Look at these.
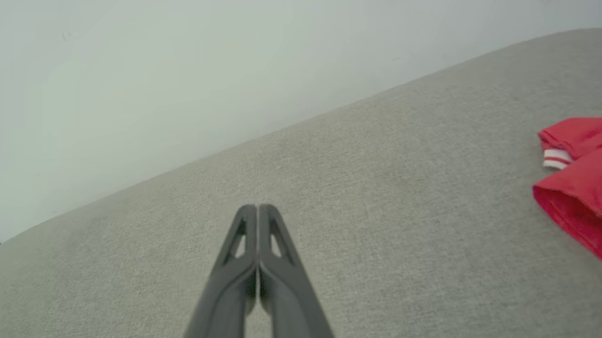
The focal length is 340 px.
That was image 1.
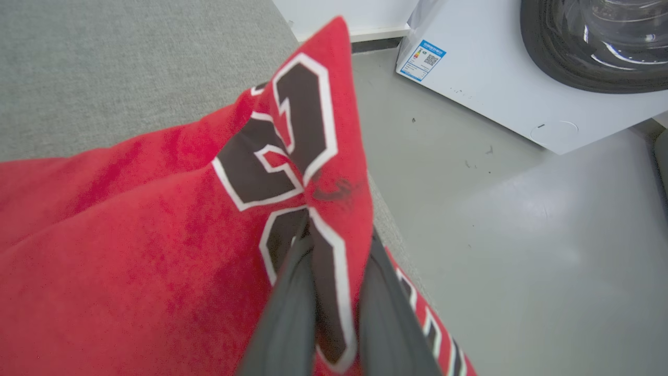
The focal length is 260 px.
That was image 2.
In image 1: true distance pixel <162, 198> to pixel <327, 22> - 403 millimeters
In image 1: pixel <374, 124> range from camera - 402 millimeters
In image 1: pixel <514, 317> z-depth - 194 millimeters
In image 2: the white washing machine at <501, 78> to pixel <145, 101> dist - 719 millimeters
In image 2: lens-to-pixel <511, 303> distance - 539 millimeters
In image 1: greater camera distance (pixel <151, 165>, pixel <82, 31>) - pixel <151, 165>
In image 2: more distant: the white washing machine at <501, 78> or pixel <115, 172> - the white washing machine at <501, 78>
